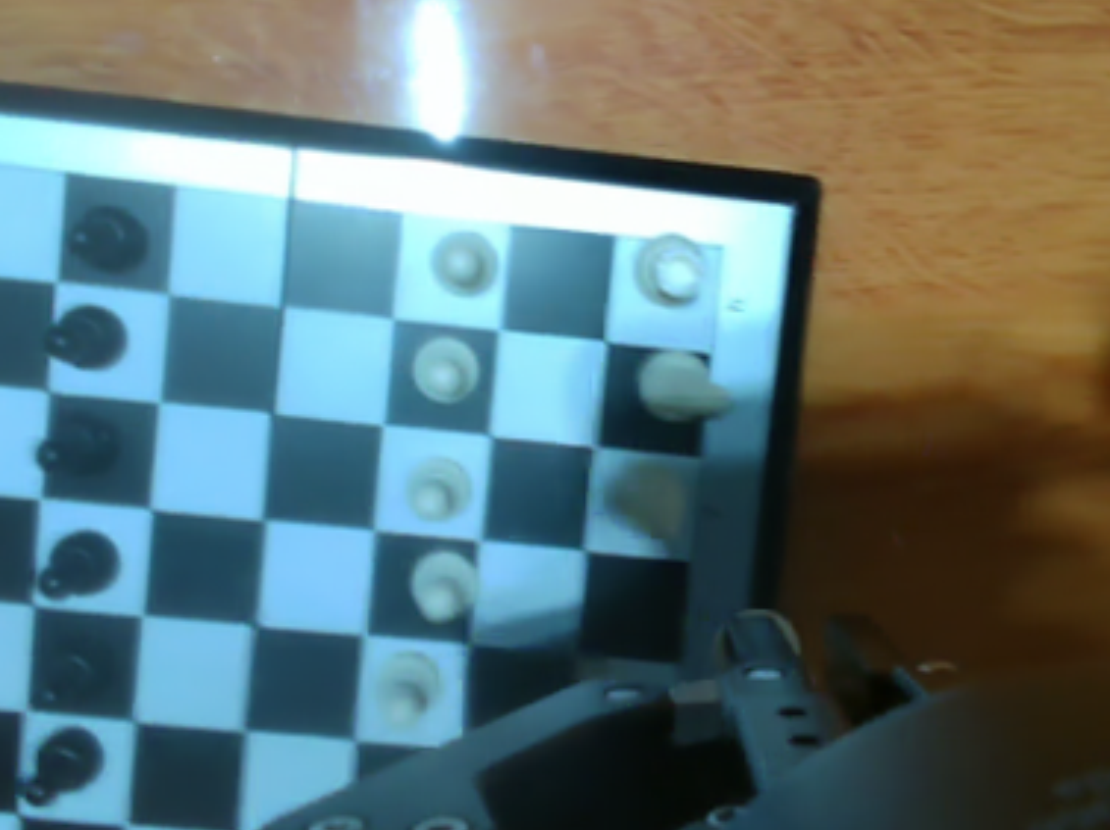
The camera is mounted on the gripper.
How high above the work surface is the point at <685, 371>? 19 millimetres
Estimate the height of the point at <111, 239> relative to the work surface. 22 millimetres
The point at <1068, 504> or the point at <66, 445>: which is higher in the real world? the point at <66, 445>
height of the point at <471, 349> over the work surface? 15 millimetres
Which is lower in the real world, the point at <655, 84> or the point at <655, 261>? the point at <655, 84>
